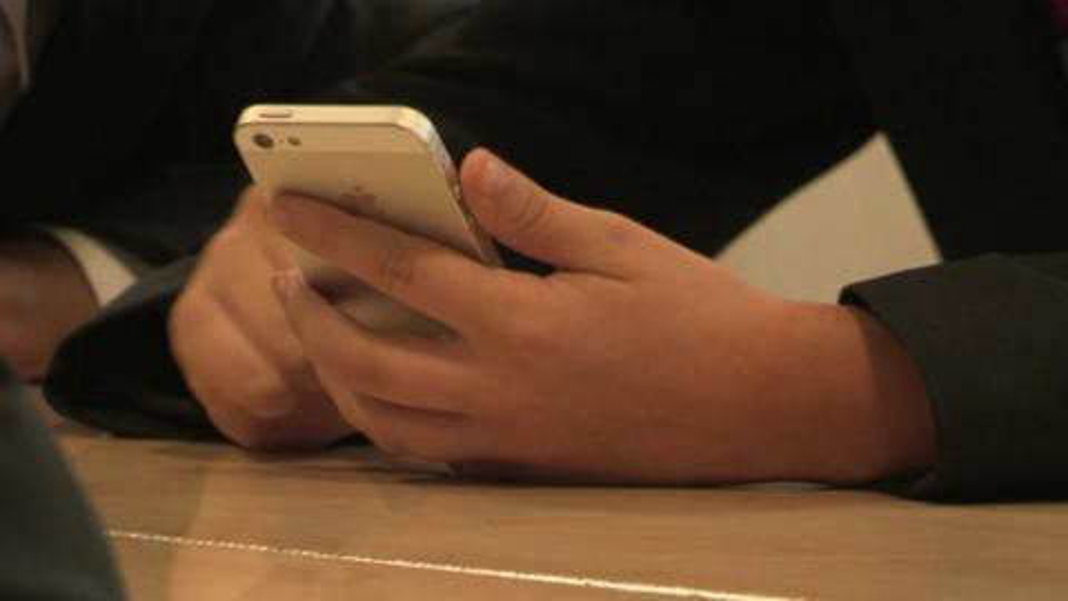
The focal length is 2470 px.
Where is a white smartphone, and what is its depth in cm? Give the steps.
Pixel: (363, 185)
Edges: (254, 105), (499, 263)
Apparent span = √((499 − 254)² + (263 − 105)²) = 292 px
True span ≈ 8.8 cm
Depth = focal length × true span / apparent span = 2470 × 8.8 / 292 = 74.4 cm
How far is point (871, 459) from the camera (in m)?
0.745
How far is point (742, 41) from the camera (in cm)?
100.3
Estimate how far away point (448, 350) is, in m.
0.756
